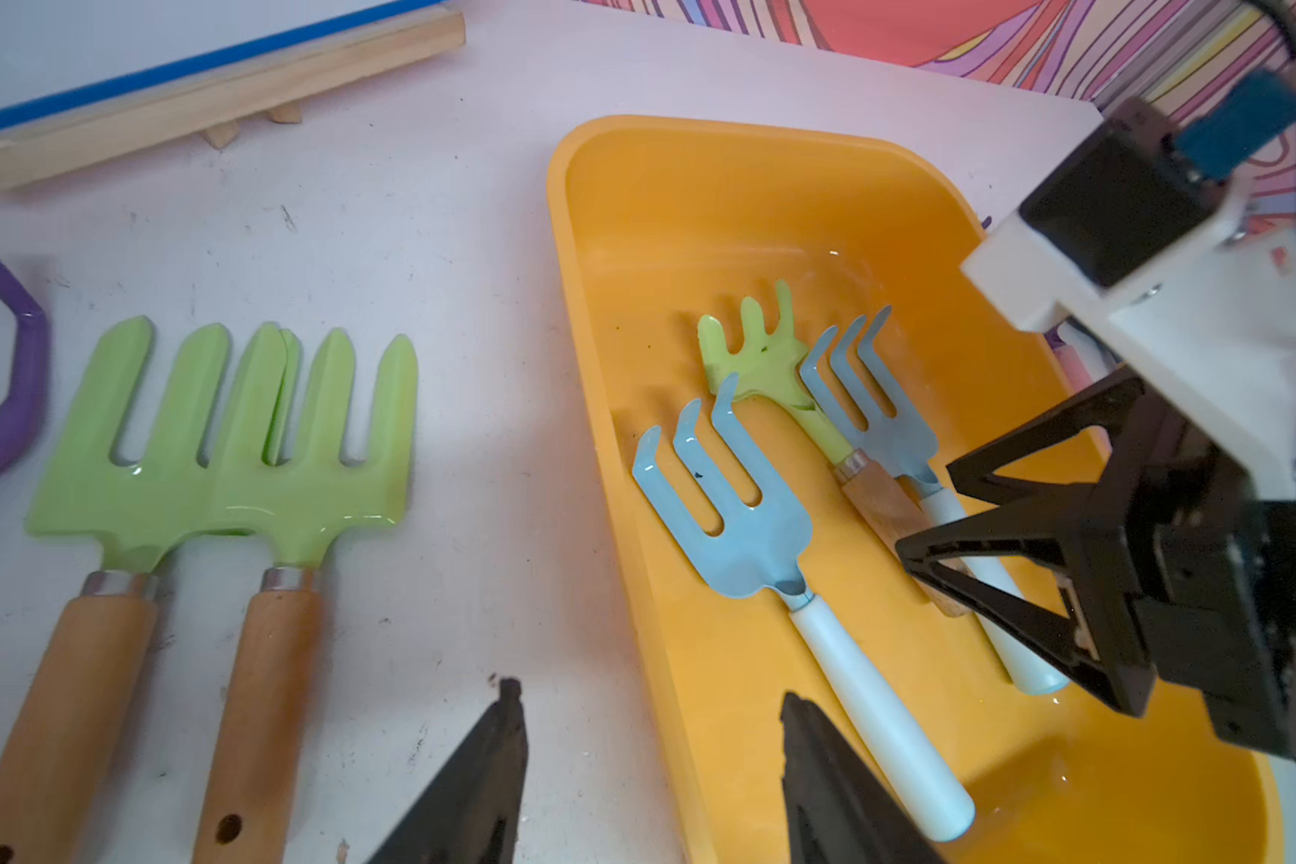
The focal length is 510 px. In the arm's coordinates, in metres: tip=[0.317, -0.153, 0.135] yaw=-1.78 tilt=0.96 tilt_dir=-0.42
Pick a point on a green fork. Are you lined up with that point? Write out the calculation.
Green fork: at (298, 499)
Spot straight below the gripper: (561, 719)
Error right in the picture: about -0.108 m
Error up in the picture: about 0.072 m
Picture right, in the arm's axes = (cos(yaw), sin(yaw)) = (cos(-1.78), sin(-1.78)) = (-0.208, -0.978)
Picture up, in the arm's axes = (-sin(yaw), cos(yaw)) = (0.978, -0.208)
Move = error right * picture right + error up * picture up = -0.108 * (-0.208, -0.978) + 0.072 * (0.978, -0.208) = (0.093, 0.091) m
New position = tip + move = (0.317, -0.153) + (0.093, 0.091) = (0.410, -0.062) m
Length of the move = sqrt(0.093^2 + 0.091^2) = 0.130 m
Lined up (within 0.02 m)? 0.130 >= 0.02, so no
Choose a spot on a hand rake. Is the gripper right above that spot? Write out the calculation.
Hand rake: at (745, 559)
Spot straight below the gripper: (561, 719)
Error right in the picture: about 0.082 m
Error up in the picture: about 0.063 m
Picture right, in the arm's axes = (cos(yaw), sin(yaw)) = (cos(-1.78), sin(-1.78)) = (-0.208, -0.978)
Picture up, in the arm's axes = (-sin(yaw), cos(yaw)) = (0.978, -0.208)
Move = error right * picture right + error up * picture up = 0.082 * (-0.208, -0.978) + 0.063 * (0.978, -0.208) = (0.045, -0.093) m
New position = tip + move = (0.317, -0.153) + (0.045, -0.093) = (0.362, -0.246) m
Length of the move = sqrt(0.045^2 + (-0.093)^2) = 0.103 m
Lined up (within 0.02 m)? 0.103 >= 0.02, so no
